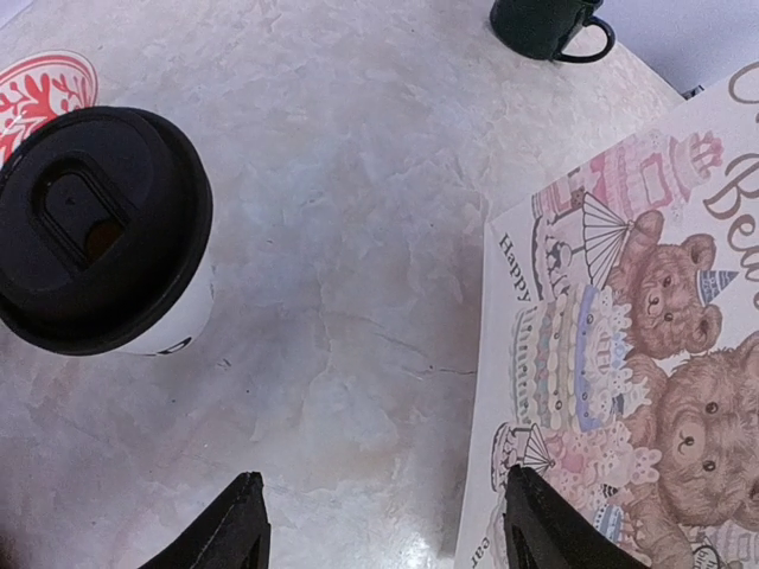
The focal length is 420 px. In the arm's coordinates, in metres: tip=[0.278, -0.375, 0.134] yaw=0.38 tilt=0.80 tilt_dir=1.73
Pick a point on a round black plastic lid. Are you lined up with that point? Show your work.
Round black plastic lid: at (104, 229)
Spot straight below the gripper: (333, 454)
Error right in the image: about -0.081 m
Error up in the image: about 0.068 m
Image right, in the arm's axes = (cos(yaw), sin(yaw)) = (cos(0.38), sin(0.38)) = (0.929, 0.371)
Image up, in the arm's axes = (-sin(yaw), cos(yaw)) = (-0.371, 0.929)
Move = error right * image right + error up * image up = -0.081 * (0.929, 0.371) + 0.068 * (-0.371, 0.929) = (-0.100, 0.033) m
Target = tip + move = (0.278, -0.375) + (-0.100, 0.033) = (0.178, -0.342) m
Length of the move = sqrt((-0.100)^2 + 0.033^2) = 0.105 m
Lined up (within 0.02 m)? 0.105 >= 0.02, so no
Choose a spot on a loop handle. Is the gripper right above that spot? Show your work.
Loop handle: at (610, 43)
Spot straight below the gripper: (333, 454)
Error right in the image: about 0.233 m
Error up in the image: about 0.315 m
Image right, in the arm's axes = (cos(yaw), sin(yaw)) = (cos(0.38), sin(0.38)) = (0.929, 0.371)
Image up, in the arm's axes = (-sin(yaw), cos(yaw)) = (-0.371, 0.929)
Move = error right * image right + error up * image up = 0.233 * (0.929, 0.371) + 0.315 * (-0.371, 0.929) = (0.100, 0.379) m
Target = tip + move = (0.278, -0.375) + (0.100, 0.379) = (0.378, 0.004) m
Length of the move = sqrt(0.100^2 + 0.379^2) = 0.392 m
Lined up (within 0.02 m)? 0.392 >= 0.02, so no
